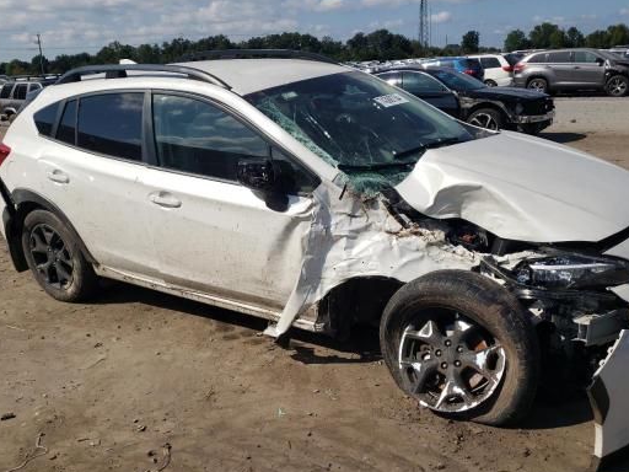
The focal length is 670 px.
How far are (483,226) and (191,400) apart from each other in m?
1.95

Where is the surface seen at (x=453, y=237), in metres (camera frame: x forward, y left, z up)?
(3.46, -0.73, -0.01)

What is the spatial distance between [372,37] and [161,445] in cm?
7497

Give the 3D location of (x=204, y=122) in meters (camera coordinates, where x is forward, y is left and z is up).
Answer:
(4.23, 0.69, 0.71)

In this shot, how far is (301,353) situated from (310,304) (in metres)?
0.67

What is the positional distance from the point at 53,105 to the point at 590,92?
22.8 meters

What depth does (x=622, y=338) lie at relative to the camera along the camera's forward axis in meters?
2.74

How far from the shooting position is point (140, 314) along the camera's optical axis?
17.2 feet

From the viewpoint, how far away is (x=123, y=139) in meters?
4.64

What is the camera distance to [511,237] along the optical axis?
10.7 ft

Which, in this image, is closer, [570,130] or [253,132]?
[253,132]

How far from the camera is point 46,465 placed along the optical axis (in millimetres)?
3417

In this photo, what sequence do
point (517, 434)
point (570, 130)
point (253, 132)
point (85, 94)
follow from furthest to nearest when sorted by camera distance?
1. point (570, 130)
2. point (85, 94)
3. point (253, 132)
4. point (517, 434)

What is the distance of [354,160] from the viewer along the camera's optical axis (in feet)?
12.7

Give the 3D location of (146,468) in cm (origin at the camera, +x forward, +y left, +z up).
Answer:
(330, 83, -115)

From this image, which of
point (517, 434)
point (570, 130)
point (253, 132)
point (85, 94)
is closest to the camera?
point (517, 434)

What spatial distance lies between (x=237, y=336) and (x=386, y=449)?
5.58 feet

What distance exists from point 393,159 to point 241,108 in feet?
3.15

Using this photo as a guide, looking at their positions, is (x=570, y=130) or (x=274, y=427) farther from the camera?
(x=570, y=130)

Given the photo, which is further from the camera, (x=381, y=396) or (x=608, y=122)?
(x=608, y=122)

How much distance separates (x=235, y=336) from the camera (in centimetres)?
467

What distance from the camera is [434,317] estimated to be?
11.1 feet

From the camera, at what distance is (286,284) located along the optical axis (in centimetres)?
390
